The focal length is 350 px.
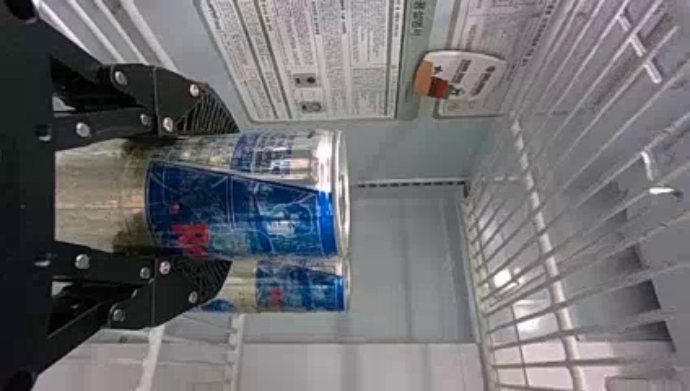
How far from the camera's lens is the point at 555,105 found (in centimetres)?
23.4

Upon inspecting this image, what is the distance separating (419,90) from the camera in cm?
30.4

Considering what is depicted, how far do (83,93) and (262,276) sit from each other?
0.602ft

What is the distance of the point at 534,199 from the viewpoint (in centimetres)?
26.9

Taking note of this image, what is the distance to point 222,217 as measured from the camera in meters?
0.132

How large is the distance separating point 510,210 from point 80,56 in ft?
1.047

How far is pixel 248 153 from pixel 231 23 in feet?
0.530

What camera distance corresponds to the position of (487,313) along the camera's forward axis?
14.68 inches

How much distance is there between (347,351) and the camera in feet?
1.281

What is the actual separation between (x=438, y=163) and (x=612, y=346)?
0.885ft

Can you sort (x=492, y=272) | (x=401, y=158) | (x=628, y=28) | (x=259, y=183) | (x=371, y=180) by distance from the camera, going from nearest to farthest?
(x=259, y=183), (x=628, y=28), (x=492, y=272), (x=401, y=158), (x=371, y=180)

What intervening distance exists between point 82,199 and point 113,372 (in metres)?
0.370

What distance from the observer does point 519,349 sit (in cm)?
30.2

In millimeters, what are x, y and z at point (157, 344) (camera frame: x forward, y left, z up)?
(241, 133, -104)

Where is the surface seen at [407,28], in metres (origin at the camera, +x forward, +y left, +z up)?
(0.256, -0.041, 0.120)

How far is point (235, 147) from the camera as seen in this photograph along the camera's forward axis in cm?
14.4

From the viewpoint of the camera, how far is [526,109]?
0.926ft

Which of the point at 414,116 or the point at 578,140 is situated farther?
the point at 414,116

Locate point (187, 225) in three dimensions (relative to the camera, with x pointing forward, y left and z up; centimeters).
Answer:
(13.6, 6.3, -1.2)

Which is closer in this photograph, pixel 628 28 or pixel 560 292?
pixel 628 28

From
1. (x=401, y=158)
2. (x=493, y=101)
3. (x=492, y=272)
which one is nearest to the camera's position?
(x=493, y=101)

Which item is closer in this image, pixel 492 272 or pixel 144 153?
pixel 144 153

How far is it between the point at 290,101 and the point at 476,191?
0.240 meters
